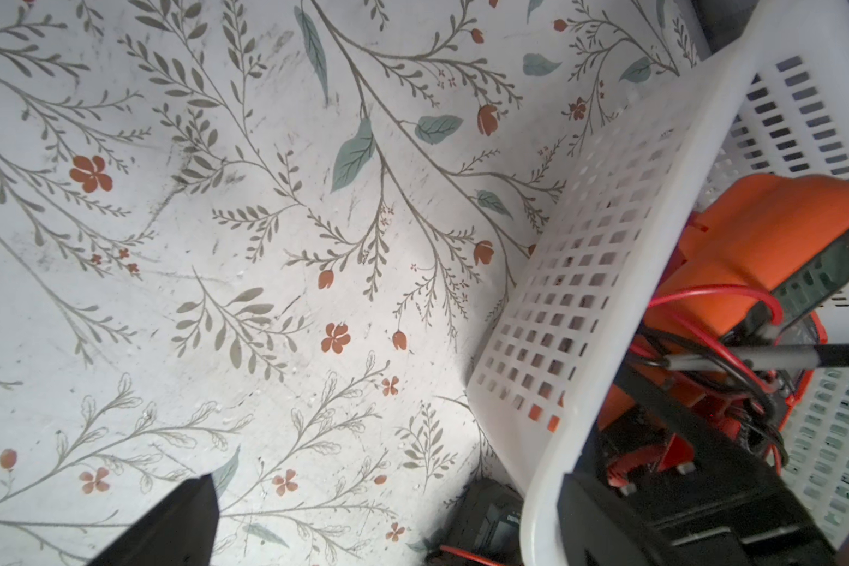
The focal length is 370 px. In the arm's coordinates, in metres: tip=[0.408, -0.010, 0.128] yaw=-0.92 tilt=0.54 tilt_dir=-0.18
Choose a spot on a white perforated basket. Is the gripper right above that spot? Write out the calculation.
White perforated basket: at (781, 107)
Going straight down, the gripper lands at: (298, 366)
Gap right in the picture: about 0.238 m
Gap up in the picture: about 0.126 m
Picture right, in the arm's axes = (cos(yaw), sin(yaw)) = (cos(-0.92), sin(-0.92)) = (0.606, -0.796)
Picture up, in the arm's axes = (-sin(yaw), cos(yaw)) = (0.796, 0.606)
Move = gap right * picture right + gap up * picture up = 0.238 * (0.606, -0.796) + 0.126 * (0.796, 0.606) = (0.245, -0.113) m
Target = tip + move = (0.408, -0.010) + (0.245, -0.113) = (0.653, -0.123) m
Length of the move = sqrt(0.245^2 + (-0.113)^2) = 0.270 m
Lined up (within 0.02 m)? 0.270 >= 0.02, so no
